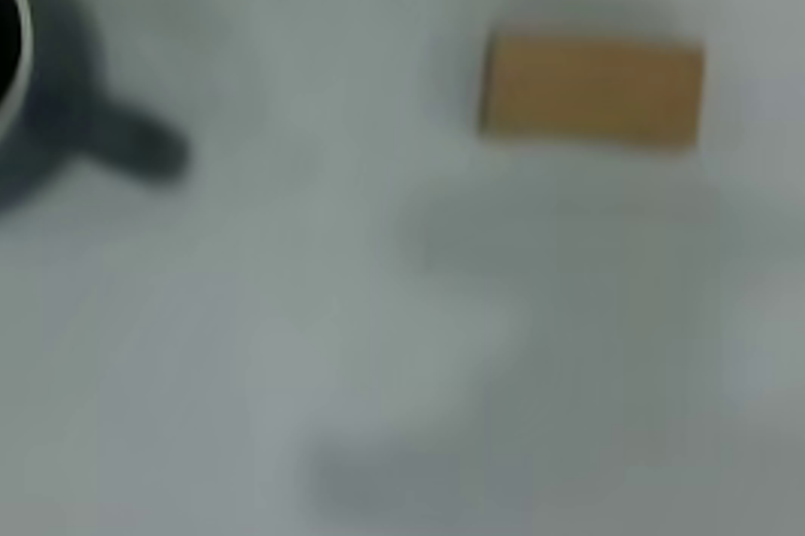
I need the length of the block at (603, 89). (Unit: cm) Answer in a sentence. The object referred to as the block at (603, 89) is roughly 5.9 centimeters long.
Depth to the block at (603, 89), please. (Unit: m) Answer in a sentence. The distance between the lens and the block at (603, 89) is 0.518 meters.
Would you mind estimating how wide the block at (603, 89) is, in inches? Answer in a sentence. The breadth of the block at (603, 89) is about 1.1 inches.
